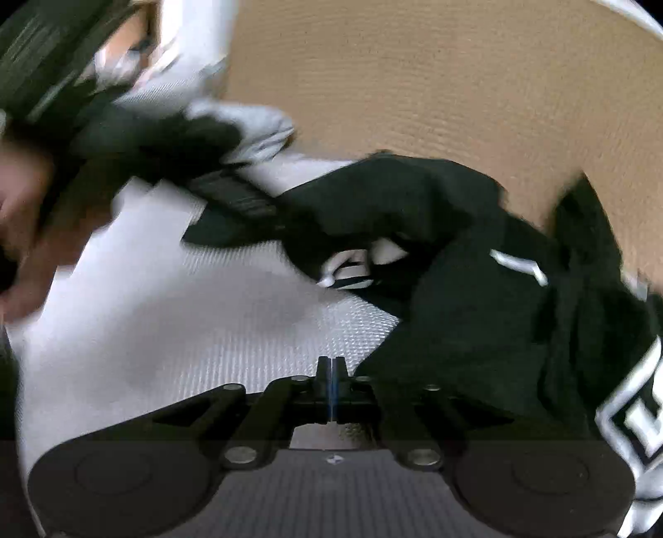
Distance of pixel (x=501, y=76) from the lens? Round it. 28cm
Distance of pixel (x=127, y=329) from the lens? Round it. 21cm
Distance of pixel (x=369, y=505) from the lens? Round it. 4cm
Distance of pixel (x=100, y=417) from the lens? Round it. 15cm
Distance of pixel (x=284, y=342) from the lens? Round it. 21cm
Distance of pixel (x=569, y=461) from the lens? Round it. 4cm
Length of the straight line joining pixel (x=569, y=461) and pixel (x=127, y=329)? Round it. 27cm
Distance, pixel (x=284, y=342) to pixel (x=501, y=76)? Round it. 41cm
